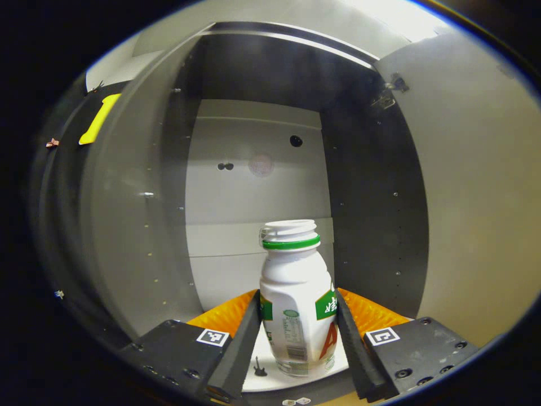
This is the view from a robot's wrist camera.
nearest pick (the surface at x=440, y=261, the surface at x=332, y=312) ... The surface at x=332, y=312.
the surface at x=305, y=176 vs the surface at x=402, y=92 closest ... The surface at x=402, y=92.
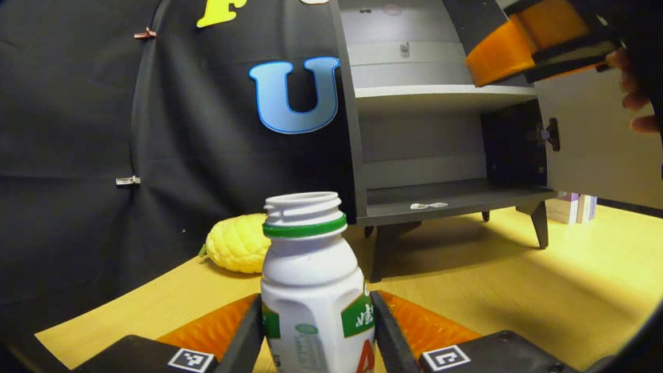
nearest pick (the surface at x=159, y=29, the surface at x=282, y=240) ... The surface at x=282, y=240.
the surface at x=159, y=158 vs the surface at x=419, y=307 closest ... The surface at x=419, y=307.
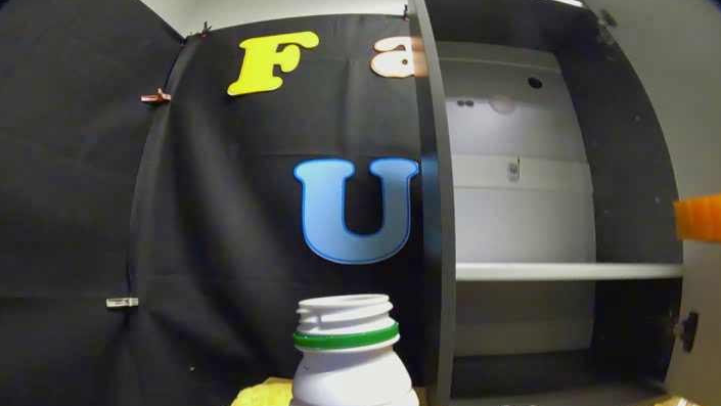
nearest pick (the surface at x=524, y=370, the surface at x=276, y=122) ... The surface at x=524, y=370.
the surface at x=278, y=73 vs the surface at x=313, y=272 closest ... The surface at x=313, y=272.
